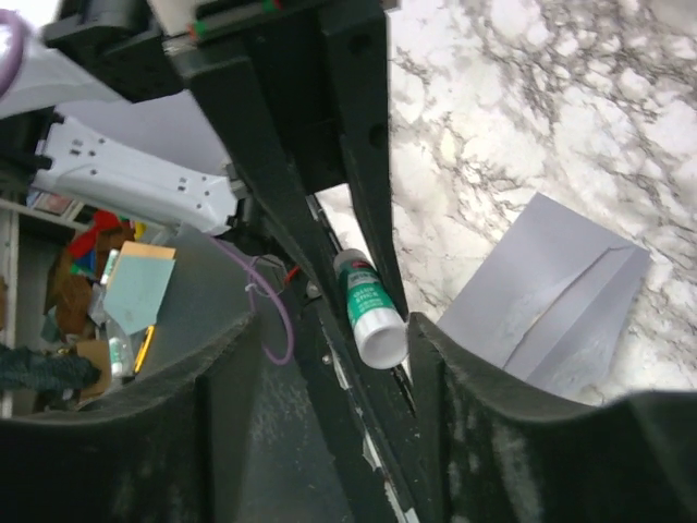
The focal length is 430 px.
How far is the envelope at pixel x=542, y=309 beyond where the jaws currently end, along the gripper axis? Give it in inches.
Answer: 6.1
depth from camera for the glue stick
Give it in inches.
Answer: 6.0
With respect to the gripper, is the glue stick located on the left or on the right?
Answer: right
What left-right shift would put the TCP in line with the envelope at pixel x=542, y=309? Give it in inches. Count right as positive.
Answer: 7.7
